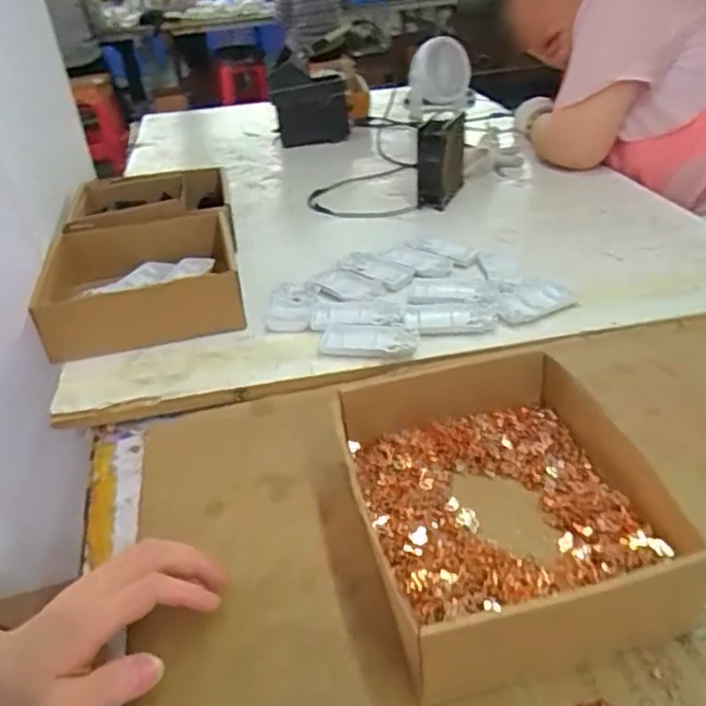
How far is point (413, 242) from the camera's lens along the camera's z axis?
0.838 meters

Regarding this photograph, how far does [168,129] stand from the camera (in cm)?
139.6

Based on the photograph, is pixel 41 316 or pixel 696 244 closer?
pixel 41 316

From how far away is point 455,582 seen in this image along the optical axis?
1.315ft

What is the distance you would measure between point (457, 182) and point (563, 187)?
200 millimetres

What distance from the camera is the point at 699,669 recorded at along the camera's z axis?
37.3cm

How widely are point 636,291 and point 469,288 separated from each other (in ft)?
0.603

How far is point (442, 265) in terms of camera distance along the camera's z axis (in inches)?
30.72

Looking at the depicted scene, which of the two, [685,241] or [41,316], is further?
[685,241]

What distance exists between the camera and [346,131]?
1.235 metres

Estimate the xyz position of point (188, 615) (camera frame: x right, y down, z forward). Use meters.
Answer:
(-0.109, 0.173, 0.433)

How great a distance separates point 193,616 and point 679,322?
0.541 metres

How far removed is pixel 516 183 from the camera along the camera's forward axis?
3.398ft

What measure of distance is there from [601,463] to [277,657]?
0.847 feet

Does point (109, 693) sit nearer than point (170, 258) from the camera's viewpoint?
Yes

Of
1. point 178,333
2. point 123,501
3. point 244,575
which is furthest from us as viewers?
point 178,333

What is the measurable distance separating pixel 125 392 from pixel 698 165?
0.864m

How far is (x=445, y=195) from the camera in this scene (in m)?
0.929

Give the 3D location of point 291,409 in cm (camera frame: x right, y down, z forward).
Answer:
(-5.7, 5.2, 59.4)

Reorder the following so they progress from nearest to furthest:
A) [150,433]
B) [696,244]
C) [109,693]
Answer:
[109,693] < [150,433] < [696,244]

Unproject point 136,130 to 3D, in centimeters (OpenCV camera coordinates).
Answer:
(-46.8, -48.1, 138.2)

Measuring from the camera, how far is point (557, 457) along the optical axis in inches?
19.40

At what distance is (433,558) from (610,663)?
0.114m
